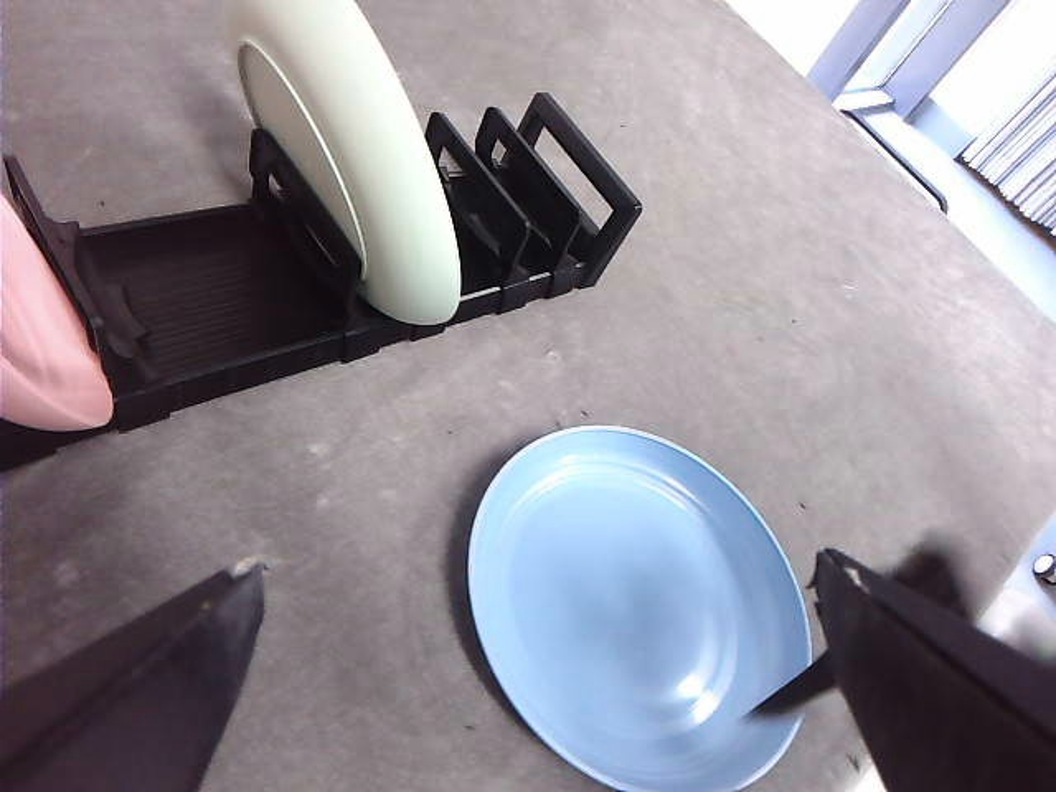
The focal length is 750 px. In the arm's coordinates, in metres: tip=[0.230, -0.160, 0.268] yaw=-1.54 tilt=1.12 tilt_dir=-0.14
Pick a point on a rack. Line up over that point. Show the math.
Rack: pixel (200, 315)
Spot straight below the gripper: below the image
Error right in the image ~ -0.120 m
Error up in the image ~ 0.248 m
Image right, in the arm's axes = (cos(yaw), sin(yaw)) = (cos(-1.54), sin(-1.54)) = (0.031, -1.000)
Image up, in the arm's axes = (-sin(yaw), cos(yaw)) = (1.000, 0.031)
Move = error right * image right + error up * image up = -0.120 * (0.031, -1.000) + 0.248 * (1.000, 0.031) = (0.244, 0.128) m
Goal = tip + move = (0.230, -0.160) + (0.244, 0.128) = (0.474, -0.032) m
Length of the move = sqrt(0.244**2 + 0.128**2) = 0.276 m
Already lined up (within 0.02 m)? 0.276 >= 0.02, so no
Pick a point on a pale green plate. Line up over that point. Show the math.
Pale green plate: pixel (355, 165)
Spot straight below the gripper: below the image
Error right in the image ~ -0.054 m
Error up in the image ~ 0.223 m
Image right, in the arm's axes = (cos(yaw), sin(yaw)) = (cos(-1.54), sin(-1.54)) = (0.031, -1.000)
Image up, in the arm's axes = (-sin(yaw), cos(yaw)) = (1.000, 0.031)
Move = error right * image right + error up * image up = -0.054 * (0.031, -1.000) + 0.223 * (1.000, 0.031) = (0.221, 0.061) m
Goal = tip + move = (0.230, -0.160) + (0.221, 0.061) = (0.451, -0.099) m
Length of the move = sqrt(0.221**2 + 0.061**2) = 0.229 m
Already lined up (within 0.02 m)? 0.229 >= 0.02, so no
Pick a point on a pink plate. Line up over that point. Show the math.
Pink plate: pixel (42, 330)
Spot straight below the gripper: below the image
Error right in the image ~ -0.175 m
Error up in the image ~ 0.194 m
Image right, in the arm's axes = (cos(yaw), sin(yaw)) = (cos(-1.54), sin(-1.54)) = (0.031, -1.000)
Image up, in the arm's axes = (-sin(yaw), cos(yaw)) = (1.000, 0.031)
Move = error right * image right + error up * image up = -0.175 * (0.031, -1.000) + 0.194 * (1.000, 0.031) = (0.189, 0.181) m
Goal = tip + move = (0.230, -0.160) + (0.189, 0.181) = (0.419, 0.021) m
Length of the move = sqrt(0.189**2 + 0.181**2) = 0.262 m
Already lined up (within 0.02 m)? 0.262 >= 0.02, so no
